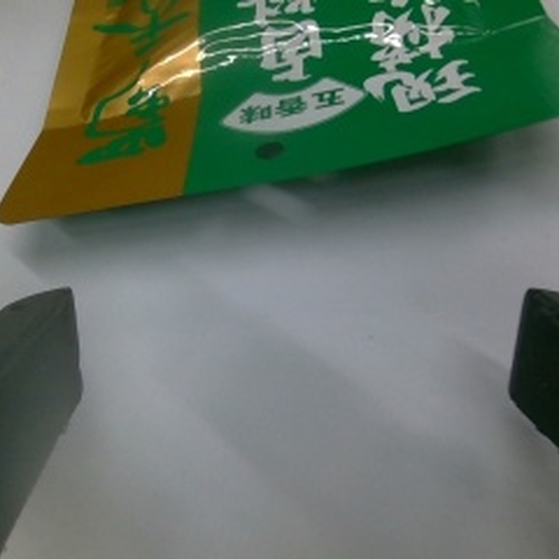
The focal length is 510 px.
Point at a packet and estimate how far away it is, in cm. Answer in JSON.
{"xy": [220, 94], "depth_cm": 16.0}
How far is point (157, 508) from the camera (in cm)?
11.2
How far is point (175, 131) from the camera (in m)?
0.15
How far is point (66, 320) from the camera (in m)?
0.09
